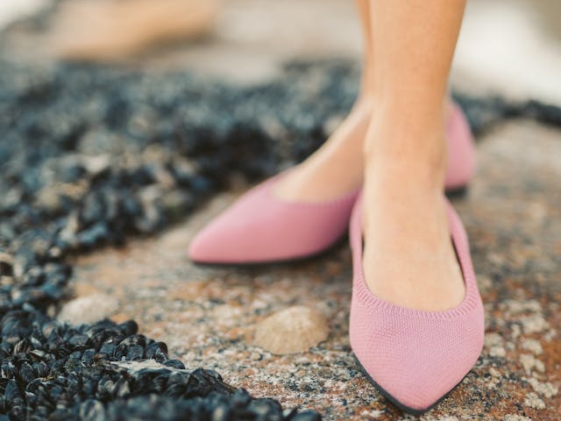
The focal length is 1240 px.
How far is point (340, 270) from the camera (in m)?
0.91
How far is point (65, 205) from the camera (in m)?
0.99
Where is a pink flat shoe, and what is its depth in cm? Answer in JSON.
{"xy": [306, 219], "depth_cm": 89.9}
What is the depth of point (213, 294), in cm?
88.6
